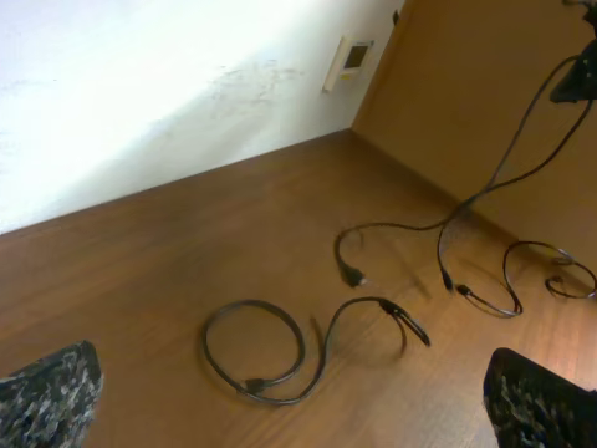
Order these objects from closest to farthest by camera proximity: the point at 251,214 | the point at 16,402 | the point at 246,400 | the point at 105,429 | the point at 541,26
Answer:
the point at 16,402
the point at 105,429
the point at 246,400
the point at 251,214
the point at 541,26

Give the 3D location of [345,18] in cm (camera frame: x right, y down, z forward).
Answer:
(9.5, -41.9, 81.8)

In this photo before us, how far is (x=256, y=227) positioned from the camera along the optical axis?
2.280 ft

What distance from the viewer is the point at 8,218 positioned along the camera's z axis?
0.511m

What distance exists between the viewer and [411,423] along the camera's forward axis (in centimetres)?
50.2

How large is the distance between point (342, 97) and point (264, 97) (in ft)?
1.047

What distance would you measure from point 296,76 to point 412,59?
1.236ft

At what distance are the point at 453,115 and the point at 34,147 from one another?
88.8cm

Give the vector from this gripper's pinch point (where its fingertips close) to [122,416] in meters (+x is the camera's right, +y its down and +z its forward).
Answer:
(-0.176, 0.159, 0.307)

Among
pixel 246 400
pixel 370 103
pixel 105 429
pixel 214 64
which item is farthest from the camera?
pixel 370 103

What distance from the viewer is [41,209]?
542 millimetres

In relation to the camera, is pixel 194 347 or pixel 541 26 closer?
pixel 194 347

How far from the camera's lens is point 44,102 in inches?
18.09

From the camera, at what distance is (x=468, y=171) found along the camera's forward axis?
40.06 inches

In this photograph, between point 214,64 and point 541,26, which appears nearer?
point 214,64

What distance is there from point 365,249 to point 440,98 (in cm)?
49.8

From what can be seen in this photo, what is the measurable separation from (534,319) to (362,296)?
1.203ft

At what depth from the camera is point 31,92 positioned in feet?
1.452

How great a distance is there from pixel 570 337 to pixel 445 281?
261 mm

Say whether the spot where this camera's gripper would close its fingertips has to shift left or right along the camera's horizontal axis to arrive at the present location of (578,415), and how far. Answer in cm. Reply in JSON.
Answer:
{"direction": "right", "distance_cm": 4.8}

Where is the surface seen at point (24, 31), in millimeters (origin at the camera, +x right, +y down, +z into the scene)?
(-274, -192, 401)

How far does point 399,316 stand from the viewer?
2.102ft

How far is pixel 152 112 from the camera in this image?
587 mm

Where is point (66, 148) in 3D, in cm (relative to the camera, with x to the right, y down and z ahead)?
(-29.8, -9.7, 51.6)

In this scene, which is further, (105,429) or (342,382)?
(342,382)

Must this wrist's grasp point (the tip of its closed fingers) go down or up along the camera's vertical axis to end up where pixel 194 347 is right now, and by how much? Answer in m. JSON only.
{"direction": "down", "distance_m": 0.115}

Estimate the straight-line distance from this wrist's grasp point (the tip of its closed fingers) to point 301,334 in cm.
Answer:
47.0
